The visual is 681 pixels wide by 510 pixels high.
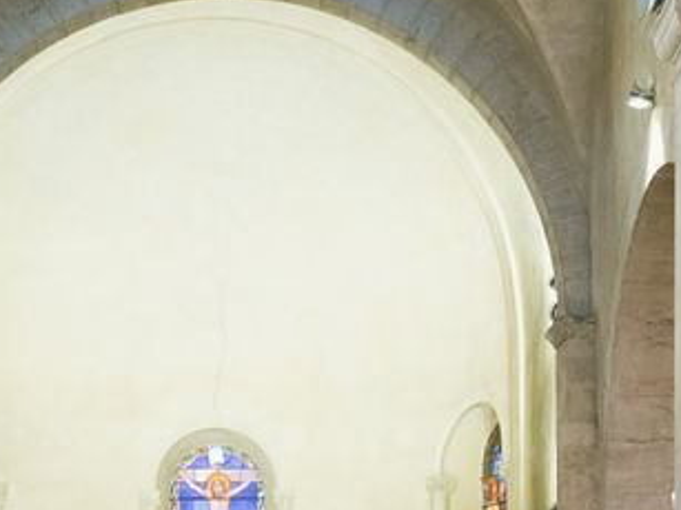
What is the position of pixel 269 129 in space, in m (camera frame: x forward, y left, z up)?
(24.99, 0.69, 1.22)

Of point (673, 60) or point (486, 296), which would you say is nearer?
point (673, 60)

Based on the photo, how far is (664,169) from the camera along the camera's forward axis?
16.4 meters

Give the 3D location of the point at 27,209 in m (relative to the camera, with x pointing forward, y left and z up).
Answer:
(24.70, 3.02, 0.44)

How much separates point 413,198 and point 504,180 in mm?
1611

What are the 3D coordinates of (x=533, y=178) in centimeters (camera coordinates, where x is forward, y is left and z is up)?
(1991, -149, 59)

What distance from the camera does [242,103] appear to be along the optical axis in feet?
81.4

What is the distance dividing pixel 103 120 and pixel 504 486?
5.20 m

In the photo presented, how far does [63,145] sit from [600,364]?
7.12m

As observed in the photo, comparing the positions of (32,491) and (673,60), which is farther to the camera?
(32,491)

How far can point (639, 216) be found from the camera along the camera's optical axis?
17.5m

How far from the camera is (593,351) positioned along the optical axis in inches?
775

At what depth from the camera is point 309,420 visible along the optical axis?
25617mm

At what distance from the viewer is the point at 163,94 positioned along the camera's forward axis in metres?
24.7

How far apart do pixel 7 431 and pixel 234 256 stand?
283cm

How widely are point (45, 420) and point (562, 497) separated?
23.5 feet

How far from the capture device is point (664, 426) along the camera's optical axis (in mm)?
19168

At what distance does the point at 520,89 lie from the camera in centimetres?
2001

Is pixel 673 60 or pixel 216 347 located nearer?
pixel 673 60

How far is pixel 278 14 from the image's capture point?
23.2 meters

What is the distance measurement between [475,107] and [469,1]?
0.84 meters
